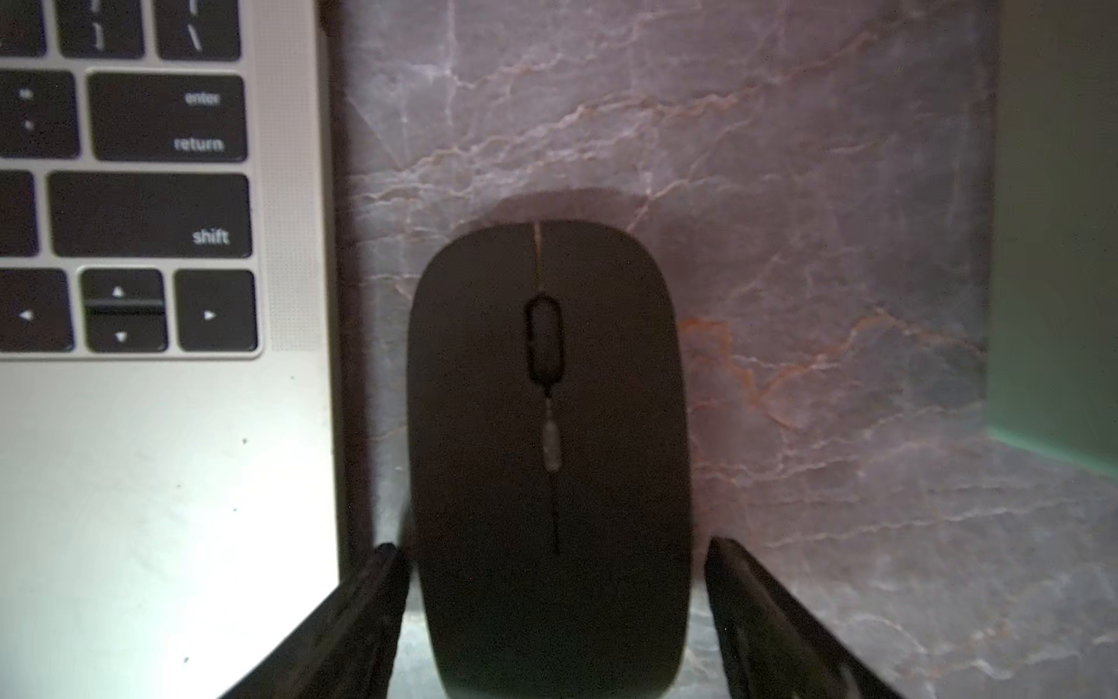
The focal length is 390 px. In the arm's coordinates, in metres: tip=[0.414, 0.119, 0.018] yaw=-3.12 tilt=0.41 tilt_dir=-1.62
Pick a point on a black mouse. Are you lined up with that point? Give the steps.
Black mouse: at (545, 394)
Where the gripper would land: (554, 558)
Gap right in the picture ~ -0.003 m
Gap up in the picture ~ 0.042 m
Picture right, in the arm's axes = (cos(yaw), sin(yaw)) = (cos(-3.12), sin(-3.12)) = (-1.000, -0.022)
Picture up, in the arm's axes = (-sin(yaw), cos(yaw)) = (0.022, -1.000)
Move = gap right * picture right + gap up * picture up = -0.003 * (-1.000, -0.022) + 0.042 * (0.022, -1.000) = (0.004, -0.042) m
New position = tip + move = (0.414, 0.119) + (0.004, -0.042) = (0.418, 0.077) m
Length of the move = sqrt(0.004**2 + (-0.042)**2) = 0.042 m
Lined up (within 0.02 m)? 0.042 >= 0.02, so no
